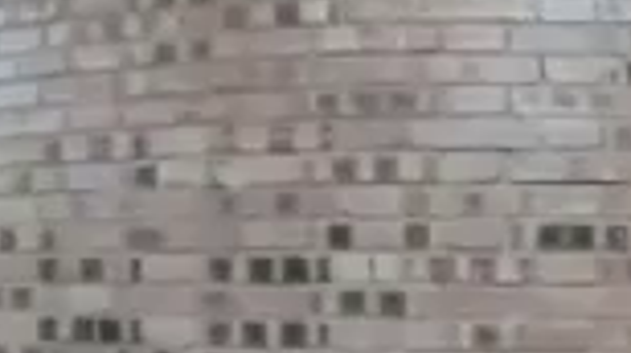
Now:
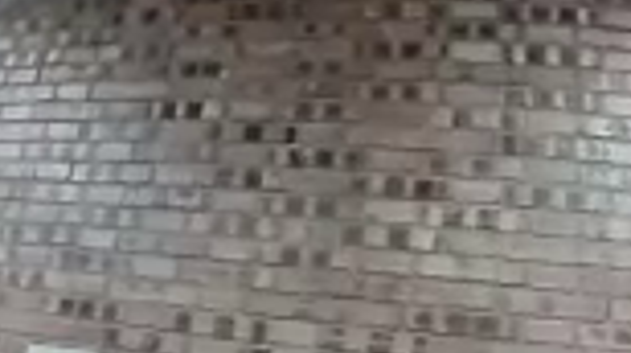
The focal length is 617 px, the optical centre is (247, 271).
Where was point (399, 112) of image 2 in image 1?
out of view
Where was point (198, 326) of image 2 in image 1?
[71, 152]
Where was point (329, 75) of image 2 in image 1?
out of view
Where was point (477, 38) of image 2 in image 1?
out of view
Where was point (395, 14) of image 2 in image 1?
out of view
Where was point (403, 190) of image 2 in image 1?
out of view
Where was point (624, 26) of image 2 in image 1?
out of view
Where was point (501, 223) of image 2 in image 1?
out of view
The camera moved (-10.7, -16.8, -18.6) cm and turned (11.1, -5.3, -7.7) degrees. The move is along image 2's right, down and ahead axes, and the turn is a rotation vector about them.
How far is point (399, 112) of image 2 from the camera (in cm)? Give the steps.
Match in image 1: out of view, so can't triangulate
Depth ≈ 142.5 cm
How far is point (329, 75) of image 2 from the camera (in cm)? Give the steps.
Match in image 1: out of view, so can't triangulate
Depth ≈ 149.1 cm
